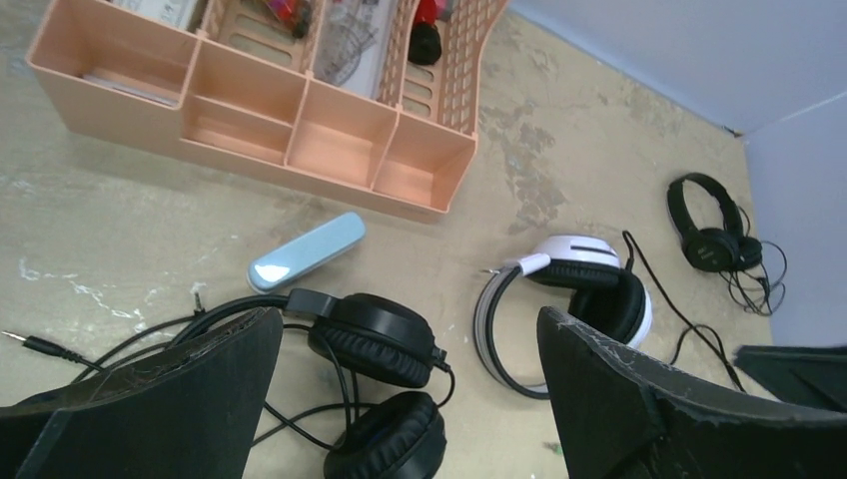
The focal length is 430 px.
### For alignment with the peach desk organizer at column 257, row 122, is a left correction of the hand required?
Yes

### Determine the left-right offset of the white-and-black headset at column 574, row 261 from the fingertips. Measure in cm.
15.9 centimetres to the right

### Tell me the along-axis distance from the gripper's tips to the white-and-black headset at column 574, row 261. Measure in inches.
Roughly 8.1 inches

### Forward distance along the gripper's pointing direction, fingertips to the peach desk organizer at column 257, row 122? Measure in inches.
Roughly 9.2 inches

